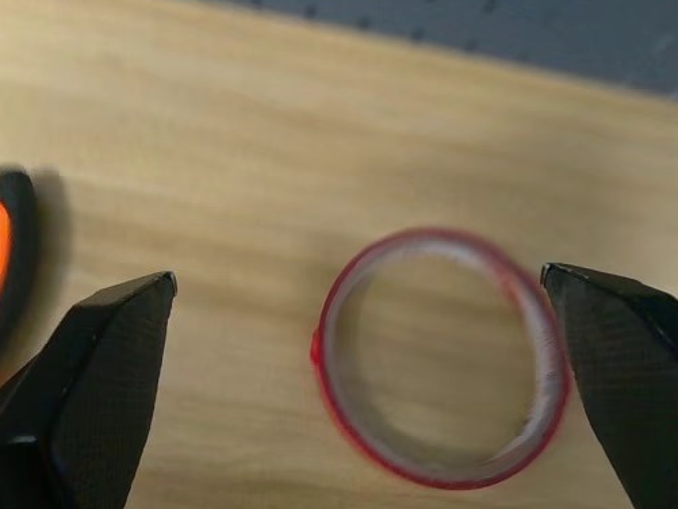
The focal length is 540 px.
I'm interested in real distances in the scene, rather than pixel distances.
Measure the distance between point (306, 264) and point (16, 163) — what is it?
11.2 cm

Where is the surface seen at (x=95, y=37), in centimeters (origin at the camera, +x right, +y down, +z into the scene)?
(-10.2, -9.1, 21.5)

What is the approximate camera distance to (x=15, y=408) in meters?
0.062

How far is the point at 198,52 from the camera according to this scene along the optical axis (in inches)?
8.65

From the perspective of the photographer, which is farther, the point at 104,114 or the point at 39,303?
the point at 104,114

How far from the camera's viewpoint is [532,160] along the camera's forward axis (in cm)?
22.1

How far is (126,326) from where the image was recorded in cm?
7.9

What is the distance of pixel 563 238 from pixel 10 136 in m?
0.213

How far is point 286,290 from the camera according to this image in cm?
18.3

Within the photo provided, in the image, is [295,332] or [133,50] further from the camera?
[133,50]

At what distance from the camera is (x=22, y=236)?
173 millimetres

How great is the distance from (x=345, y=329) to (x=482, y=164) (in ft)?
0.295

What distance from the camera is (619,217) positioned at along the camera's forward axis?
21.6cm

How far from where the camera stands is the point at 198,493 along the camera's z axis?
15.4 cm

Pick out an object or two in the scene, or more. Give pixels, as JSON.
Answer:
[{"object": "thin red tape ring", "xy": [441, 478]}]

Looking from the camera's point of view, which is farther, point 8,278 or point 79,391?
point 8,278

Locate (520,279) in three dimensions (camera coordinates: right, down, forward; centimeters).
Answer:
(6.6, 0.9, 19.7)

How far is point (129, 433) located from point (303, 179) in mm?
135
